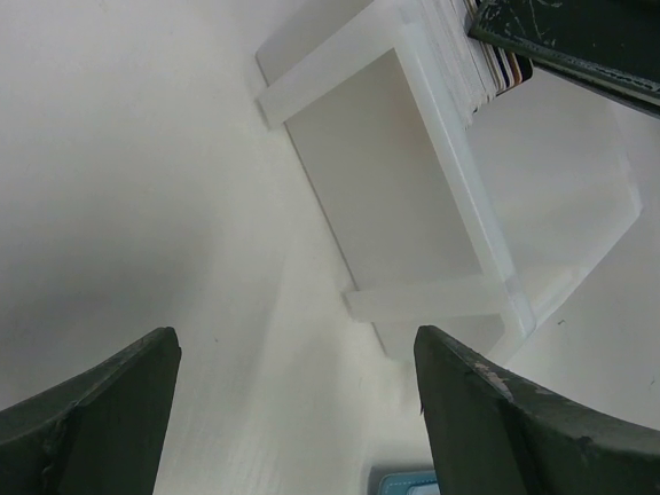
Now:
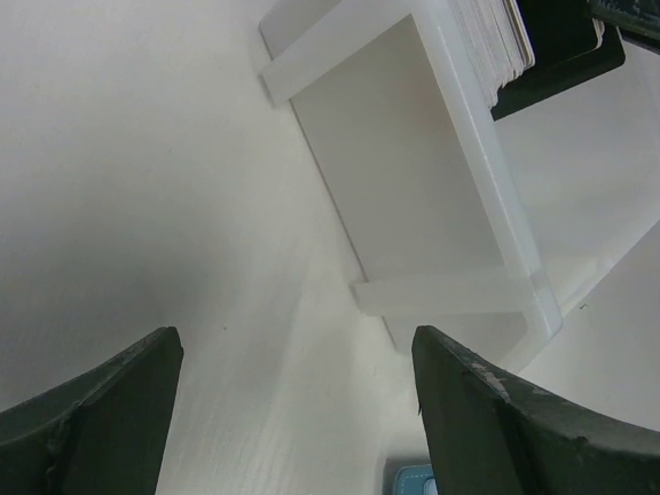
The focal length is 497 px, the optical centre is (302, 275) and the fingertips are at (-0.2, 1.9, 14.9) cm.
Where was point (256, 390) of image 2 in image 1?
[246, 398]
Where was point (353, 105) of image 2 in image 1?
[343, 129]
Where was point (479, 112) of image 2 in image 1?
[455, 132]
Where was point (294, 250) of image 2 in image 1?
[287, 261]
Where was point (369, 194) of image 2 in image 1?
[358, 208]
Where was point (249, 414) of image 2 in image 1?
[239, 421]
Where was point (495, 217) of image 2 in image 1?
[469, 229]
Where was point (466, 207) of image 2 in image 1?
[445, 220]
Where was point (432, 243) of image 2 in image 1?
[416, 253]
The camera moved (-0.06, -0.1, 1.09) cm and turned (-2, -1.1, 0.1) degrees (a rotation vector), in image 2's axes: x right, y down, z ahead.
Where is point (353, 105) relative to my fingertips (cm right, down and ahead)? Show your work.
Same point in image 1: (343, 129)
Lens distortion: small
Without the rotation = (343, 129) rotated by (2, 1.1, -0.1) degrees = (353, 110)
Disparity in y = 110 - 105 = 5 px, too small to triangulate
Depth by eye: about 17.2 cm
Right of the camera = (x - centre x) * depth / focal length = (353 - 302) * 17.2 / 497 = 1.8 cm
Down from the camera = (y - centre y) * depth / focal length = (105 - 275) * 17.2 / 497 = -5.9 cm
Offset = (right, down, depth) - fingertips = (1.8, -5.9, 17.2) - (-0.2, 1.9, 14.9) = (2.0, -7.8, 2.3) cm
Between the fingers? no
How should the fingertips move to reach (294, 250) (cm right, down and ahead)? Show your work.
Same point in image 1: (287, 261)
Lens distortion: small
Without the rotation = (287, 261) rotated by (2, 1.1, -0.1) degrees = (296, 244)
Disparity in y = 244 - 250 = -6 px, too small to triangulate
Depth by eye: about 19.2 cm
Right of the camera = (x - centre x) * depth / focal length = (294 - 302) * 19.2 / 497 = -0.3 cm
Down from the camera = (y - centre y) * depth / focal length = (250 - 275) * 19.2 / 497 = -1.0 cm
Offset = (right, down, depth) - fingertips = (-0.3, -1.0, 19.2) - (-0.2, 1.9, 14.9) = (-0.1, -2.9, 4.3) cm
Between the fingers? no
